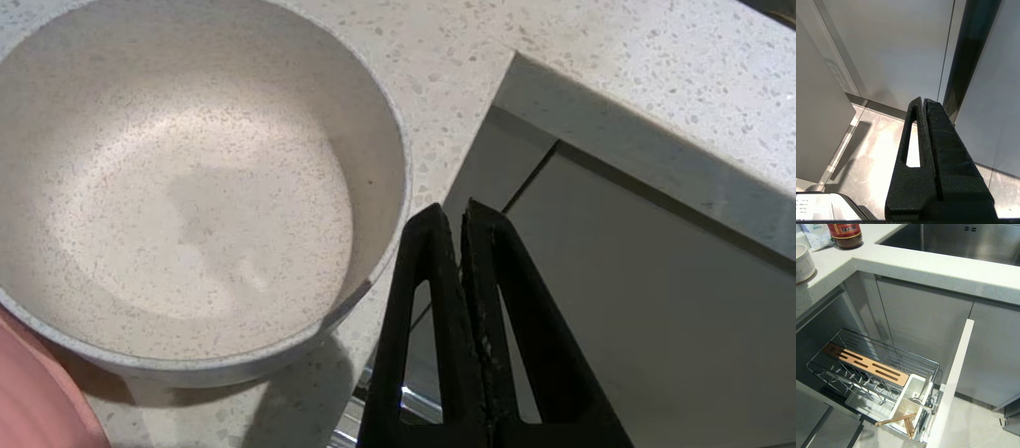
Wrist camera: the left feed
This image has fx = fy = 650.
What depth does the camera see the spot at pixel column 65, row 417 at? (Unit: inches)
Around 6.7 in.
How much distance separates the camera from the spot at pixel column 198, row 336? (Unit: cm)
Around 20.8 cm.
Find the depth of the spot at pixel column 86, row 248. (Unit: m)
Around 0.212 m.
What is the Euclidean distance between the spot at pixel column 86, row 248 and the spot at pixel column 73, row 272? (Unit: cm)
Around 1.0 cm.
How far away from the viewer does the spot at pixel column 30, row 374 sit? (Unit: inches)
Around 6.9 in.
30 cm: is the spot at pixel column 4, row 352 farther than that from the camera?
No.
